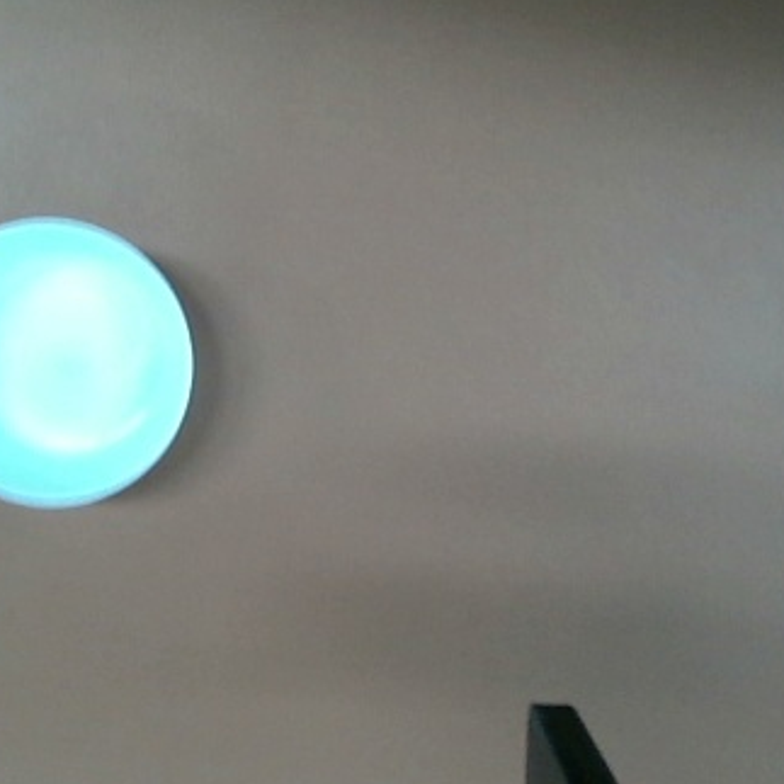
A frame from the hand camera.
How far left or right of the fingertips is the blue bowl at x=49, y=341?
11.0 cm left

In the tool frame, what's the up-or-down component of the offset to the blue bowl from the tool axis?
4.8 cm up

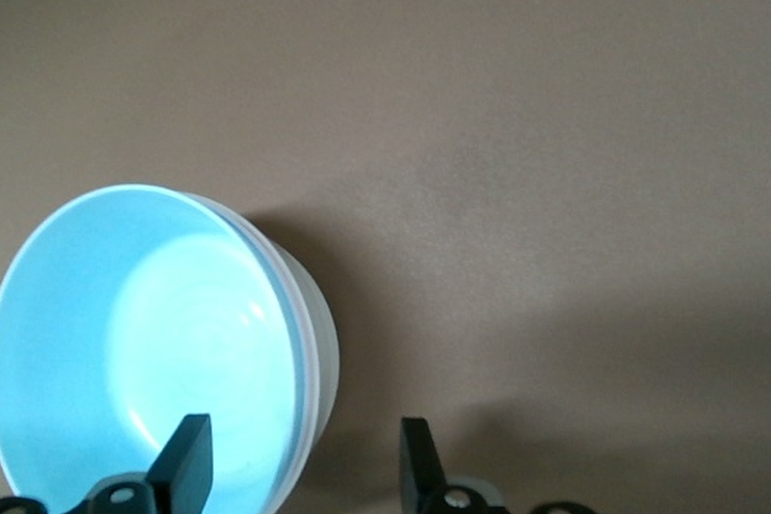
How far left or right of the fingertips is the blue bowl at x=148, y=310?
6.7 cm left

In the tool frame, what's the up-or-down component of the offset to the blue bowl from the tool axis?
2.5 cm up

